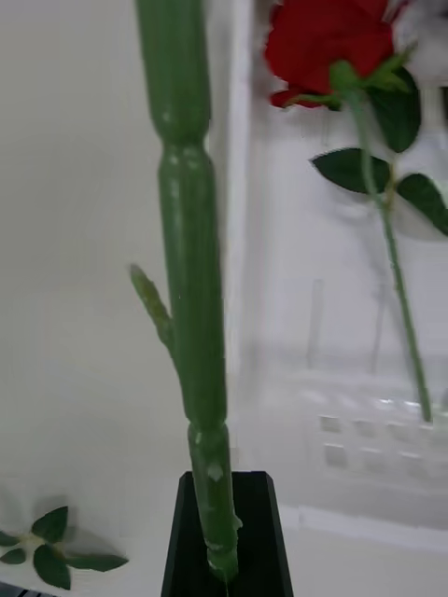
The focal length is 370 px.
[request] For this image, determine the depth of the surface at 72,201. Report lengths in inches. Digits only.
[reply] 12.9
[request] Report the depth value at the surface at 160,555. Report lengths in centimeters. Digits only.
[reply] 37.0
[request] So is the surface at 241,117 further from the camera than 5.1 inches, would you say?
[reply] Yes
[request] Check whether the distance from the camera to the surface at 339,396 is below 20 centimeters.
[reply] No
